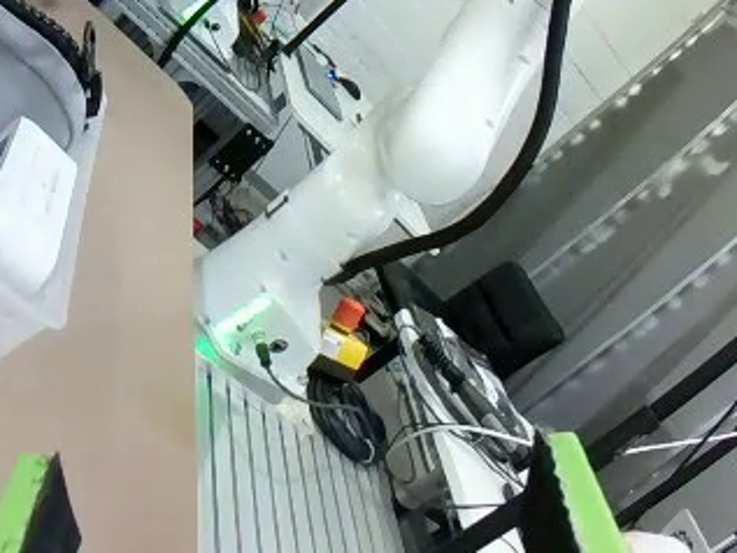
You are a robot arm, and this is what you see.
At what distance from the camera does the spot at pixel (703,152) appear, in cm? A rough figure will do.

about 419 cm

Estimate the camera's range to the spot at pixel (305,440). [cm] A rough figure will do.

about 106 cm

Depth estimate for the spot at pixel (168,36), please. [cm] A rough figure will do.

about 200 cm

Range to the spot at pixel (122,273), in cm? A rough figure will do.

about 66 cm

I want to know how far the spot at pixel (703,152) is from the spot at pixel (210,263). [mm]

about 3754 mm

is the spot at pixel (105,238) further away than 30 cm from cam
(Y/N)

Y

